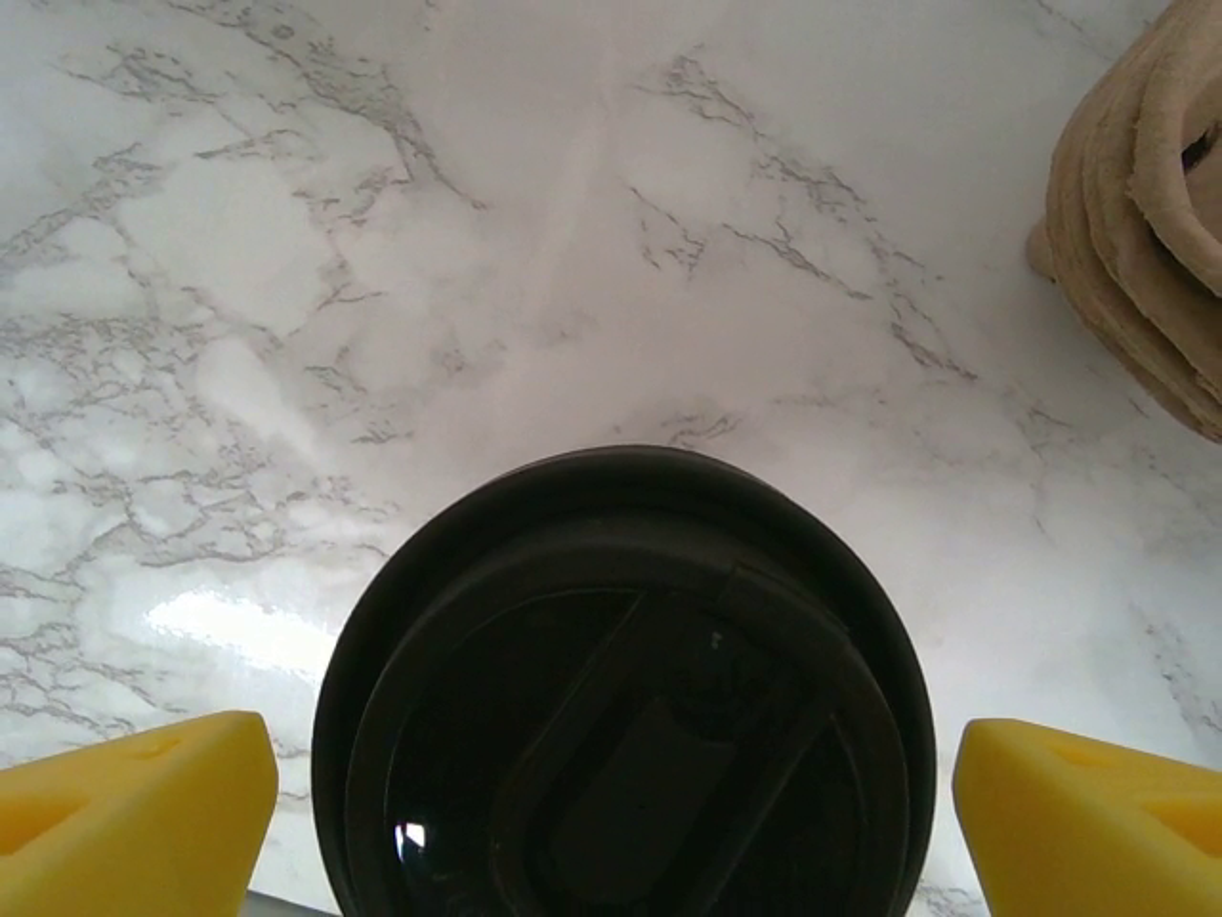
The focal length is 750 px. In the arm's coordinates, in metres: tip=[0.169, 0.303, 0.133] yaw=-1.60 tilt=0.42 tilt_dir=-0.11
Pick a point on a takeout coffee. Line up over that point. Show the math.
Takeout coffee: at (621, 707)
Going straight down, the gripper lands at: (615, 754)
Gap right in the image ≈ 0.000 m
Gap up in the image ≈ 0.006 m
Image right, in the arm's axes = (cos(yaw), sin(yaw)) = (cos(-1.60), sin(-1.60)) = (-0.029, -1.000)
Image up, in the arm's axes = (-sin(yaw), cos(yaw)) = (1.000, -0.029)
Move = gap right × image right + gap up × image up = 0.000 × (-0.029, -1.000) + 0.006 × (1.000, -0.029) = (0.006, 0.000) m
Goal = tip + move = (0.169, 0.303) + (0.006, 0.000) = (0.175, 0.303) m
Distance to move = √(0.006² + 0.000²) = 0.006 m
Lined up before moving (within 0.02 m)? 0.006 < 0.02, so yes
